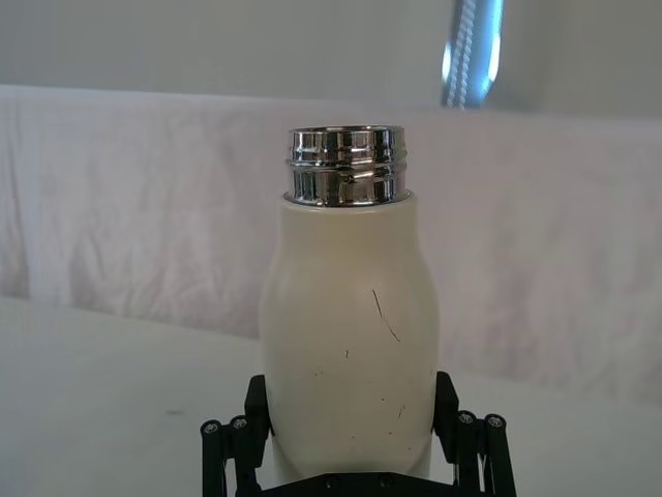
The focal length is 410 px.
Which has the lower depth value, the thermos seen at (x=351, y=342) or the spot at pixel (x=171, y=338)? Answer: The thermos seen at (x=351, y=342)
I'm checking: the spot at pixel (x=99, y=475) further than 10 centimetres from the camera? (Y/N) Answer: Y
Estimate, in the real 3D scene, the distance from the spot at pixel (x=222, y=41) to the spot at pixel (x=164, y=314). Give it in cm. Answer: Around 52.4 centimetres
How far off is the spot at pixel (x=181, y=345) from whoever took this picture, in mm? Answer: Around 510 millimetres
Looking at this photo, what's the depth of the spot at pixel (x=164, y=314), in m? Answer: Around 0.636 metres
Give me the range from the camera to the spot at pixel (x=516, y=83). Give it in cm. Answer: Around 70.2 centimetres
